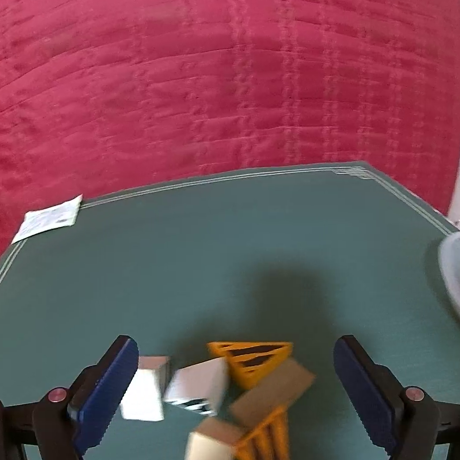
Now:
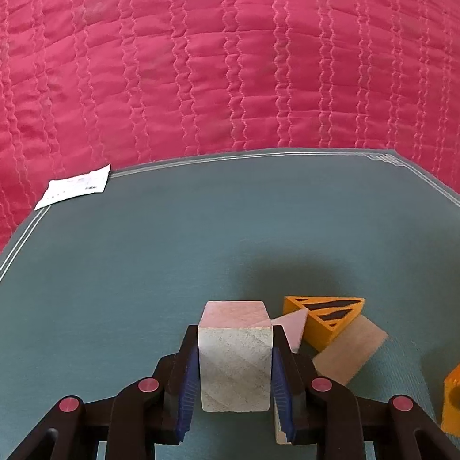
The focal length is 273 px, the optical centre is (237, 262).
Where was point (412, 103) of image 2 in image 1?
[383, 110]
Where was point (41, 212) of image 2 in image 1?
[18, 246]
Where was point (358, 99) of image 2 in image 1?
[324, 112]
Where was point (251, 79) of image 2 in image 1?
[213, 100]
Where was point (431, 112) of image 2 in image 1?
[405, 118]
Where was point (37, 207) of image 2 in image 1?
[14, 240]
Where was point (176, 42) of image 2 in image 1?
[136, 69]
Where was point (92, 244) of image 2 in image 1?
[60, 281]
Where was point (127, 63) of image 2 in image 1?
[91, 93]
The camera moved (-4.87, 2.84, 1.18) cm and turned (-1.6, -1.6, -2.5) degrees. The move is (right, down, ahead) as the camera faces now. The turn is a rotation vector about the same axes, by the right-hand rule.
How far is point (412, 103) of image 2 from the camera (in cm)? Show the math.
Same point in image 1: (383, 110)
Lens distortion: too large to triangulate
Depth ≈ 50.8 cm
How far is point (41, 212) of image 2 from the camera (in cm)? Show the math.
Same point in image 1: (18, 246)
Lens distortion: too large to triangulate
Depth ≈ 37.7 cm
